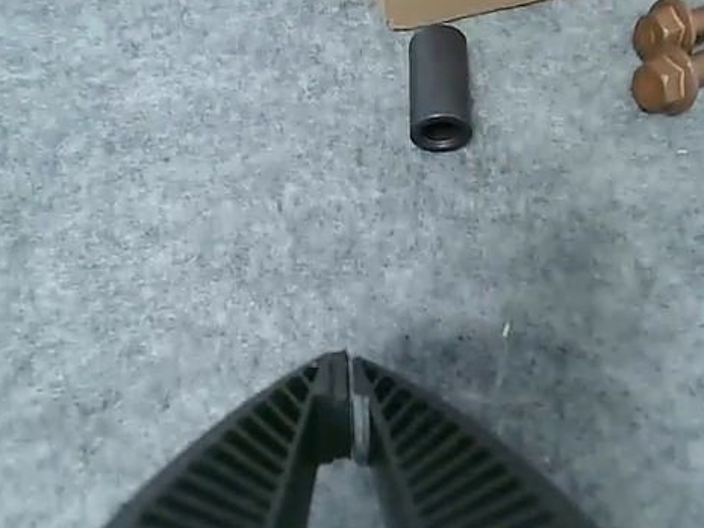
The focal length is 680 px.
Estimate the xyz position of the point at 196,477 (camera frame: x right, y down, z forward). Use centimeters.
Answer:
(-2.1, 2.9, 9.6)

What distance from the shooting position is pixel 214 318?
0.186 metres

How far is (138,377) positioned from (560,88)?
151 mm

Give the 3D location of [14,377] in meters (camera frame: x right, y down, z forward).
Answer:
(-0.086, 0.029, 0.181)

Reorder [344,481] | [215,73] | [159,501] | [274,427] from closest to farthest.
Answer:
[159,501] < [274,427] < [344,481] < [215,73]

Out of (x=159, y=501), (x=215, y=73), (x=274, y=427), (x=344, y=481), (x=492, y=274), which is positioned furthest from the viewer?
(x=215, y=73)

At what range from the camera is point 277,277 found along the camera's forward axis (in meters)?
0.190

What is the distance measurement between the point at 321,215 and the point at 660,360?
10.0cm

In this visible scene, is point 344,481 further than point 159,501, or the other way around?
point 344,481

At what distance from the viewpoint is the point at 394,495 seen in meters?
0.098

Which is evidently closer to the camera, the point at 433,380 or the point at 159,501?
the point at 159,501

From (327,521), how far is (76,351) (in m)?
0.079

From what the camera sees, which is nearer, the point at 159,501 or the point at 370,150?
the point at 159,501

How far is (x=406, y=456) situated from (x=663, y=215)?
0.419 ft

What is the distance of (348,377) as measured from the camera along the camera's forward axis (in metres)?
0.126

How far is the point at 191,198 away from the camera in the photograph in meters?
0.202

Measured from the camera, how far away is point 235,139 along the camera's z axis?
21.1 cm

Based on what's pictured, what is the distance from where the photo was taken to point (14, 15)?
23.8 cm

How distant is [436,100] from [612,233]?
2.47 inches

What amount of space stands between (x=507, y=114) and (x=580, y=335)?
7.4 centimetres

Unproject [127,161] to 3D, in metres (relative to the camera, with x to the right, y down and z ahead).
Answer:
(-0.067, -0.031, 0.209)

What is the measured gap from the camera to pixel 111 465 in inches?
6.70

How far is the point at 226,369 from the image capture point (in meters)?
0.179
